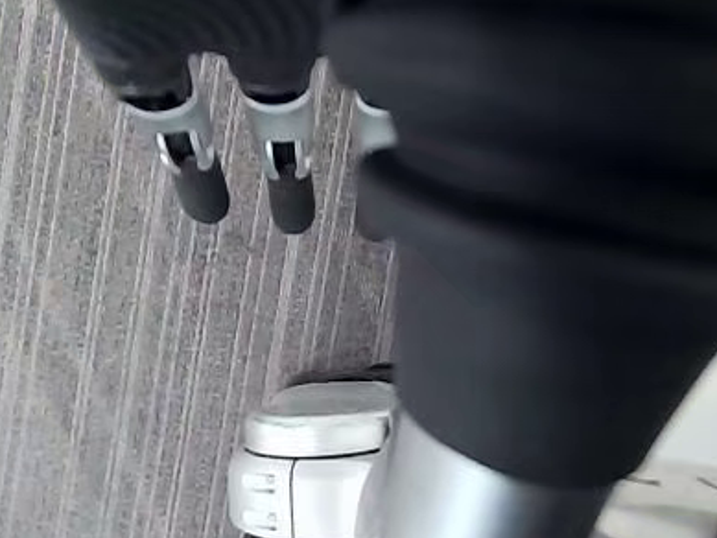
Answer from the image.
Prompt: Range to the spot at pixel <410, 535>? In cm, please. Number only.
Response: 7.3

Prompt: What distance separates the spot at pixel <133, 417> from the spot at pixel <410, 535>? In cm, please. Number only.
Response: 62.6

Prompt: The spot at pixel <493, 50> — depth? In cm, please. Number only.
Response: 5.0

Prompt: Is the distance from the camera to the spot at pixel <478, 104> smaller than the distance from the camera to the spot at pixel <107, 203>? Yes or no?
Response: yes

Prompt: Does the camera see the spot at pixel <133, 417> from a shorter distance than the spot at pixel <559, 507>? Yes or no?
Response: no

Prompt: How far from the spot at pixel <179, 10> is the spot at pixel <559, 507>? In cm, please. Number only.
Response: 7.8

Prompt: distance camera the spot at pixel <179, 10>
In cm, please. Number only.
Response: 7.5

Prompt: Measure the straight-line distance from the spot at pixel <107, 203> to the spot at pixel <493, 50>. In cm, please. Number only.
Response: 65.4

